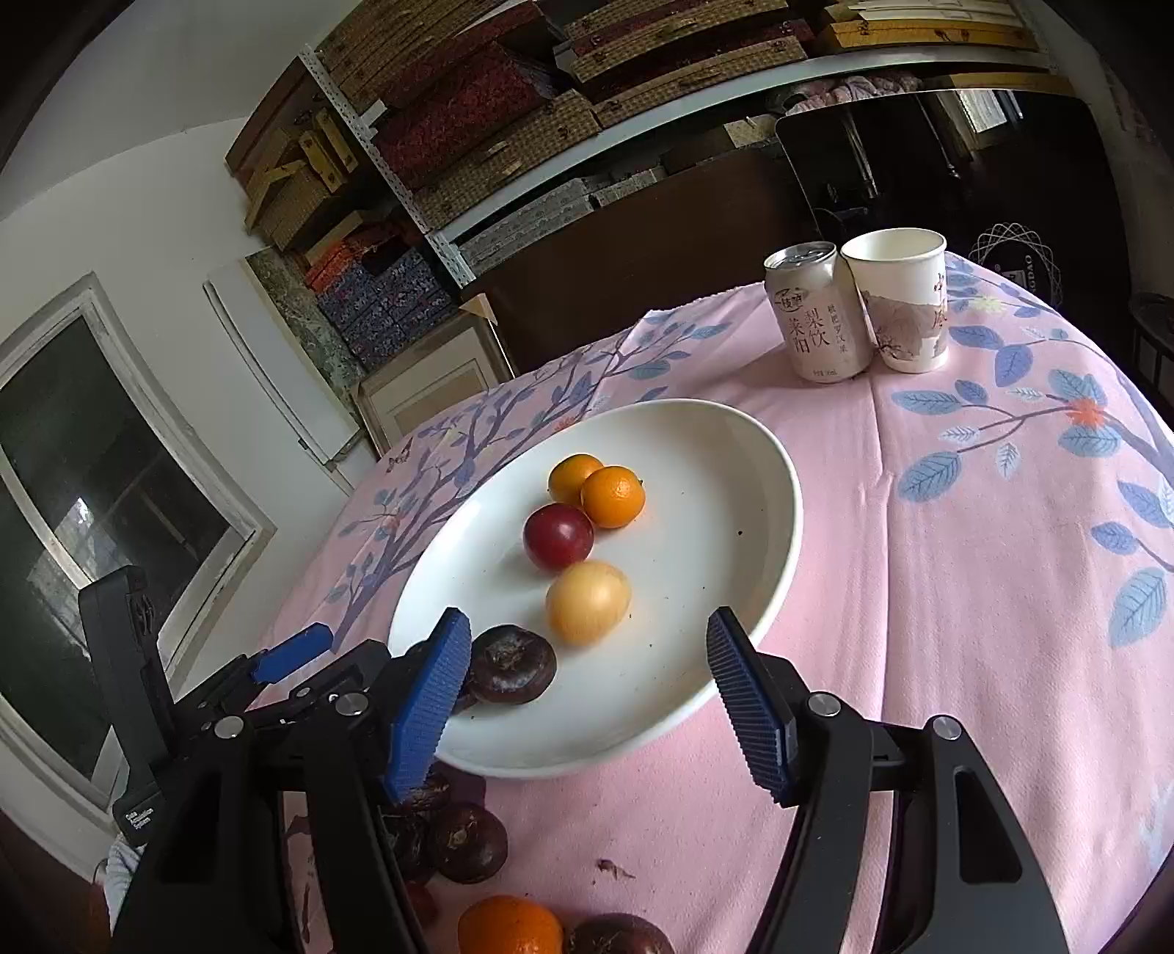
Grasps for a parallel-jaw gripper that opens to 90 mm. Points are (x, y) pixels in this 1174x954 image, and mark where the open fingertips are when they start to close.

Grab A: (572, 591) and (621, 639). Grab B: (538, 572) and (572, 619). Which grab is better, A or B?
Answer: A

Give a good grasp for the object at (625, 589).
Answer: [[548, 654], [647, 572]]

